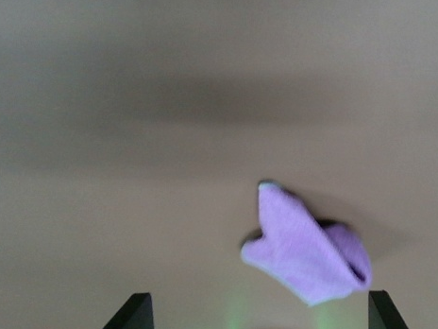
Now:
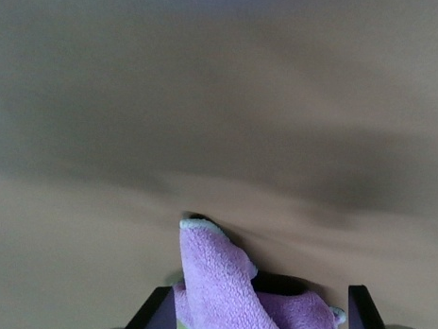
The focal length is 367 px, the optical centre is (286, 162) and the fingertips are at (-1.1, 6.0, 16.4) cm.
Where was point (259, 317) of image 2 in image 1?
[322, 241]
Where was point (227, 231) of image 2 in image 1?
[286, 189]
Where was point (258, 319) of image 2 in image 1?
[322, 242]
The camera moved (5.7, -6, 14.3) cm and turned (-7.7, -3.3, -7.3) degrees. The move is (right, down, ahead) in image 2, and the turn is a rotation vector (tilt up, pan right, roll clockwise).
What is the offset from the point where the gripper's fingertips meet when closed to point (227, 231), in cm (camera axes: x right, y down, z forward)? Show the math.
Match in image 1: (286, 189)
Lens distortion: small
With the camera's turn undone = (286, 189) rotated by (7.7, 3.3, 7.3) degrees = (307, 141)
Shift in y = 141 - 231 = -90 px
Pixels from centre = 141 - 162 = -21 px
Depth = (focal length * move down - pixels from centre * move ahead) / shift = (367 * (-6) - (-21) * 14.3) / (-90) = (-2202 - (-300.3)) / (-90) = -1901.7 / (-90) = 21.1 cm
Right of the camera = (x - centre x) * depth / focal length = (227 - 286) * 21.1 / 367 = -3.4 cm
Down from the camera = (y - centre y) * depth / focal length = (231 - 162) * 21.1 / 367 = 4.0 cm
From the fingertips = (right, down, depth) - fingertips = (-3.4, 4.0, 21.1) - (-1.1, 6.0, 16.4) = (-2.3, -2.0, 4.7) cm
Between the fingers? no
